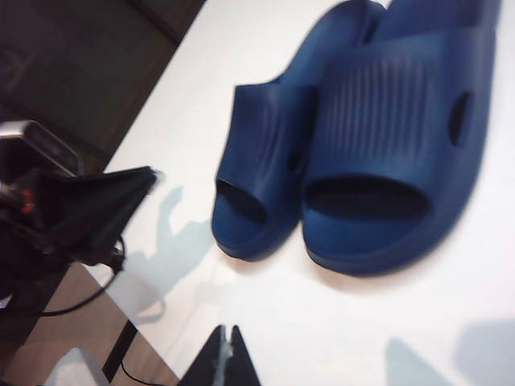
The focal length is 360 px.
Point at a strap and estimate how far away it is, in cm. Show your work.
Pixel: (392, 96)
Edges: (319, 103), (474, 114)
Size in pixels = √((474 - 319)² + (114 - 103)²) = 155 px
True size ≈ 9.8 cm
Depth = focal length · true size / size in pixels = 360 · 9.8 / 155 = 22.8 cm
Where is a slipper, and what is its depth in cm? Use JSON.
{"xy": [397, 145], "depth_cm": 22.0}
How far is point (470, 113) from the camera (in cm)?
22.5
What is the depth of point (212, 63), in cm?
61.4
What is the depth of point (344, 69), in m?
0.247
